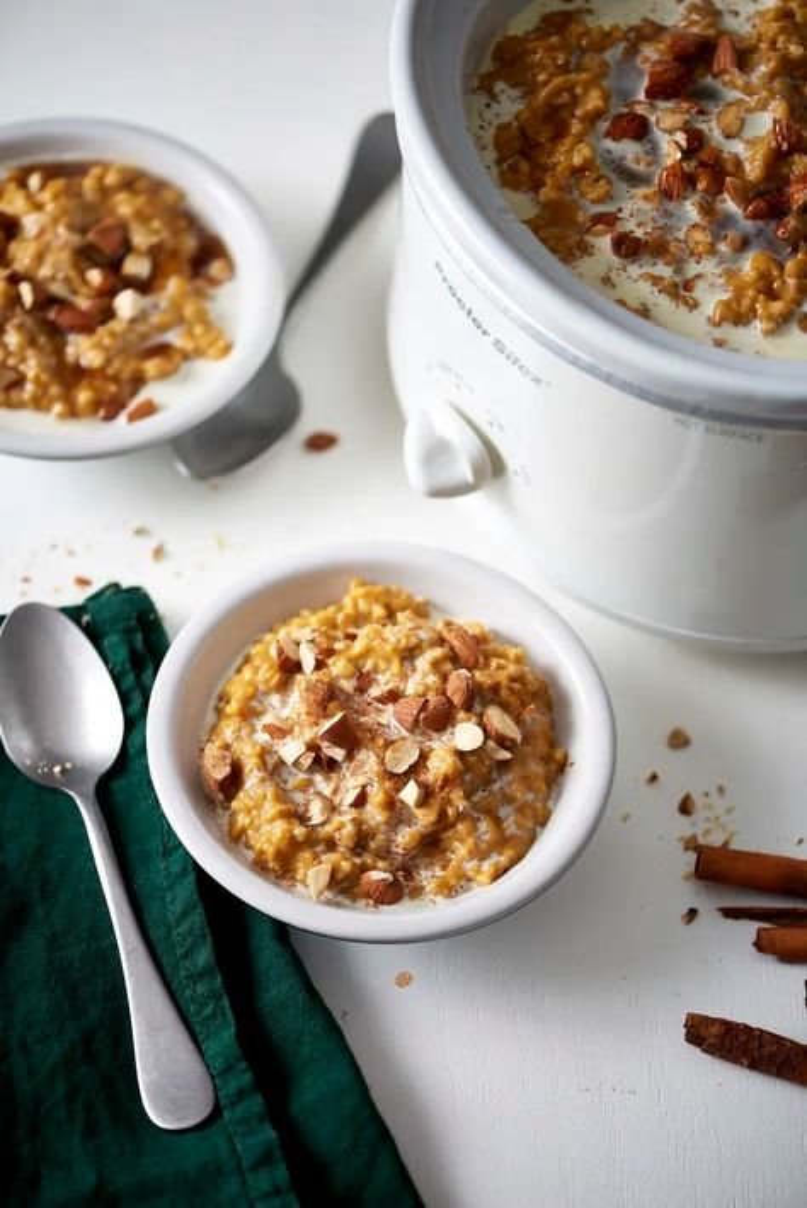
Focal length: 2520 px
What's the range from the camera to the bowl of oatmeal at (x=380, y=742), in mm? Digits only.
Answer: 758
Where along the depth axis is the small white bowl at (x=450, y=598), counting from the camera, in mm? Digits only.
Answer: 810
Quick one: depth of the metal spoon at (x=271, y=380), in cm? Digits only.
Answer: 89.0
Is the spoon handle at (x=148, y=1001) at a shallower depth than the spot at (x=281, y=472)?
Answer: Yes
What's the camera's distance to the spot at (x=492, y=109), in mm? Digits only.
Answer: 774
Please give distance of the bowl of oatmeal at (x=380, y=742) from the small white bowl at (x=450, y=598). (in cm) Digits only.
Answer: 7.1
